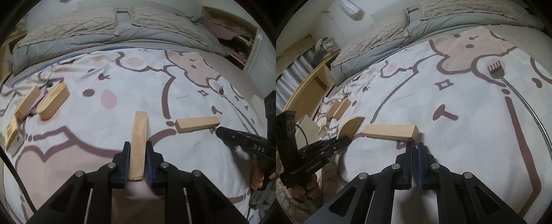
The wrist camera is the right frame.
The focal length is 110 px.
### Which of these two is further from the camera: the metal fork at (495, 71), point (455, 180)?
Comparing point (455, 180) and the metal fork at (495, 71), the more distant object is the metal fork at (495, 71).

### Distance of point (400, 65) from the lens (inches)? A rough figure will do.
Relative to the camera, point (400, 65) sits at a depth of 11 in.

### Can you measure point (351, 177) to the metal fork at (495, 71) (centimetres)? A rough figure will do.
Taking depth into account, point (351, 177) and the metal fork at (495, 71) are 28 cm apart.

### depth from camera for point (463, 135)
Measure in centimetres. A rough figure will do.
The depth of point (463, 135) is 10 cm.

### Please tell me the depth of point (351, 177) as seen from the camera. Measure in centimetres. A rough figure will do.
The depth of point (351, 177) is 13 cm.

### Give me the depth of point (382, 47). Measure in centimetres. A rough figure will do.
Seen from the camera, point (382, 47) lies at a depth of 55 cm.

